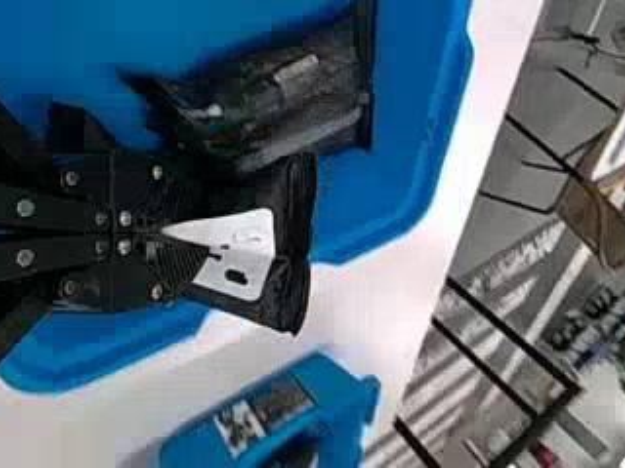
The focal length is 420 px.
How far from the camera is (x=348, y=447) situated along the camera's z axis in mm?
555

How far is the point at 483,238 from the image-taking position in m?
2.611

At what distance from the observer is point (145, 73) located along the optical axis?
201 millimetres

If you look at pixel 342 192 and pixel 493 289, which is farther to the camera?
pixel 493 289

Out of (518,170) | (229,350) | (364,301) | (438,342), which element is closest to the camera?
(229,350)

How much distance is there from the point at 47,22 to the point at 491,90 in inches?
13.36

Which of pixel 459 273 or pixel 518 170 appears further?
pixel 459 273

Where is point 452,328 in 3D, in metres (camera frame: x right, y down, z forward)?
(1.119, 0.759, 3.303)

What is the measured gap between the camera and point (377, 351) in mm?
586

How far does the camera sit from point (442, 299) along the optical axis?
282.4 centimetres

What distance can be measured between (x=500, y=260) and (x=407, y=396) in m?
1.534

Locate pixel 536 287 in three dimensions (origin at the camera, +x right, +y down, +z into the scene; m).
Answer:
(2.313, 0.558, 4.200)

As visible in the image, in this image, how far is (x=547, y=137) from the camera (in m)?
2.285

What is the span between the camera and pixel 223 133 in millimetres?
199

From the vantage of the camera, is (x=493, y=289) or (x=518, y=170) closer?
(x=518, y=170)

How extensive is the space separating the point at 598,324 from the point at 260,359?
28.426 ft

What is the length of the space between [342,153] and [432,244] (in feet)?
0.817

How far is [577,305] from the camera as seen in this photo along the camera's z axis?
6.597 m

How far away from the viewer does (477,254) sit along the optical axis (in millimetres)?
2699

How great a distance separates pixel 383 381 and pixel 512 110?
5.533ft

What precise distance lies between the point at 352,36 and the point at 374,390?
0.355m

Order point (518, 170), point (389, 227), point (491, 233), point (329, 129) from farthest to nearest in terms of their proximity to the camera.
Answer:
point (491, 233), point (518, 170), point (389, 227), point (329, 129)

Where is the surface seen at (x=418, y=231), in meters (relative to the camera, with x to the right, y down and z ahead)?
(0.117, -0.003, 0.455)
